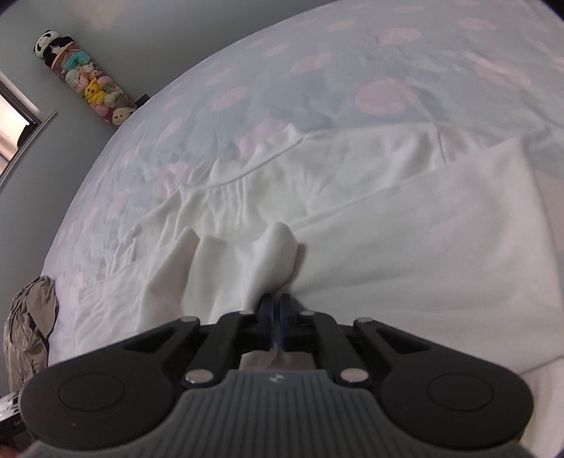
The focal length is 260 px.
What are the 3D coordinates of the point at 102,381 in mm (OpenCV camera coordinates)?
(-43, 36, 47)

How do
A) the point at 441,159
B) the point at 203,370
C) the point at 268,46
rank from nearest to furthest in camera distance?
the point at 203,370 < the point at 441,159 < the point at 268,46

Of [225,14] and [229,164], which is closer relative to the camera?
[229,164]

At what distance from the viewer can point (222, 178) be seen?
0.886 feet

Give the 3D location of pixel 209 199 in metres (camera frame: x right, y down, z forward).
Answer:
(-0.069, -0.037, 0.264)

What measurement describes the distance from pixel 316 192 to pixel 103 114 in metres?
2.168

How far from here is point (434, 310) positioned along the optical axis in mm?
125

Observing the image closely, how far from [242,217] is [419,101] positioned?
0.204 metres

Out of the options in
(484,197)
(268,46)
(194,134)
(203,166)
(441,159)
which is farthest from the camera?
(268,46)

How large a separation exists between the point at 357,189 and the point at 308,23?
1.922ft

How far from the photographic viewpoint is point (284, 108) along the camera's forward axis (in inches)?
12.02

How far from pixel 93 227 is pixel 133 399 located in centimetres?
53.5

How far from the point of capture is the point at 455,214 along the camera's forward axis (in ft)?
0.466

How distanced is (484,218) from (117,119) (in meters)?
2.227

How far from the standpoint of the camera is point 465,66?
0.194m

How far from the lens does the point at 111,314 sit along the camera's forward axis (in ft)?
0.850

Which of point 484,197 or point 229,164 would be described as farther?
point 229,164

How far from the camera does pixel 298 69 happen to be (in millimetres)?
354

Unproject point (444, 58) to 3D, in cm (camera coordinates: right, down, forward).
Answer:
(20.4, -21.6, 21.7)

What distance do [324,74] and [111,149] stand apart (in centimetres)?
80.6

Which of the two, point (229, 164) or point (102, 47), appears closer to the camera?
point (229, 164)

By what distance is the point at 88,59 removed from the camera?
125.3 cm

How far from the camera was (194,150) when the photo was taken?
0.363 metres
